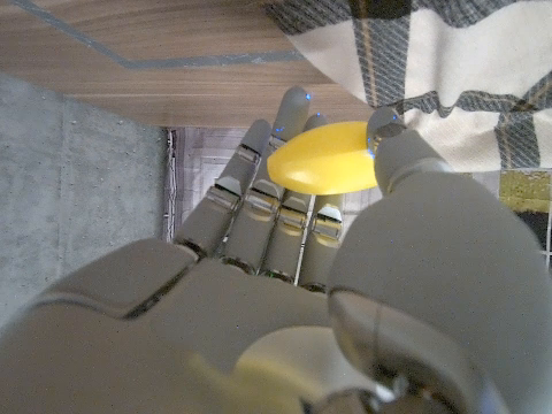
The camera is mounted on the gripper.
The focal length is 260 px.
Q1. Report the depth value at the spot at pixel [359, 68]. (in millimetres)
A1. 226

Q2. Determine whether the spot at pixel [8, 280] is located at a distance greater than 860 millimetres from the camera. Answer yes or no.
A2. no

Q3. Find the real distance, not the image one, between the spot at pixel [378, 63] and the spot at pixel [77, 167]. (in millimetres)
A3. 531

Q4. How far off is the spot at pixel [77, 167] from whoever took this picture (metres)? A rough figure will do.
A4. 0.50

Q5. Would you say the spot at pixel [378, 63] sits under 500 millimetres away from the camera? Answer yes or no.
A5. yes

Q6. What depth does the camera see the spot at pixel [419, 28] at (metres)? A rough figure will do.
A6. 0.17

